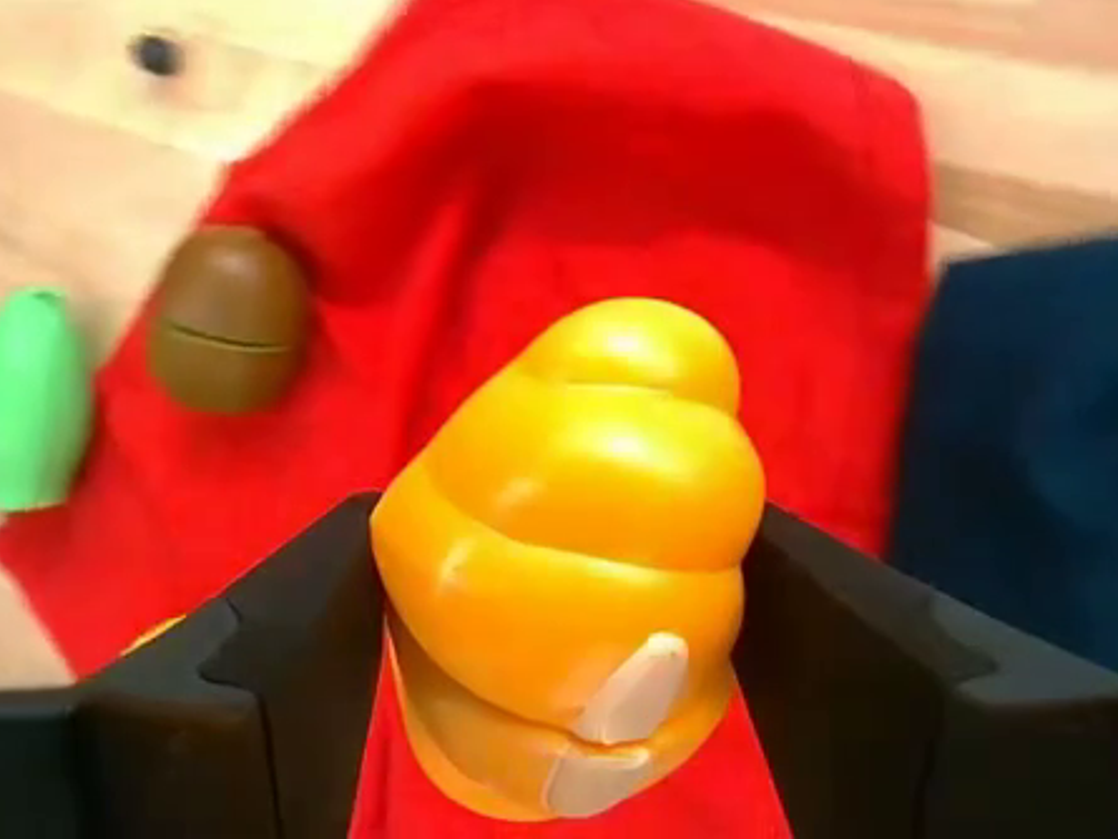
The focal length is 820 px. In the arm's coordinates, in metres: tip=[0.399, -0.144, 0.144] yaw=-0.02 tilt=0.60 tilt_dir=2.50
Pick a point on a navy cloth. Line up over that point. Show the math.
Navy cloth: pixel (1084, 478)
Going straight down, the gripper lands at: (562, 525)
Offset right in the picture ≈ 0.074 m
Offset up in the picture ≈ -0.004 m
Picture right, in the arm's axes = (cos(yaw), sin(yaw)) = (cos(-0.02), sin(-0.02)) = (1.000, -0.020)
Picture up, in the arm's axes = (-sin(yaw), cos(yaw)) = (0.020, 1.000)
Move = offset right × picture right + offset up × picture up = 0.074 × (1.000, -0.020) + (-0.004) × (0.020, 1.000) = (0.074, -0.005) m
New position = tip + move = (0.399, -0.144) + (0.074, -0.005) = (0.473, -0.149) m
Length of the move = √(0.074² + (-0.005)²) = 0.074 m
Already lined up (within 0.02 m)? 0.074 ≥ 0.02, so no
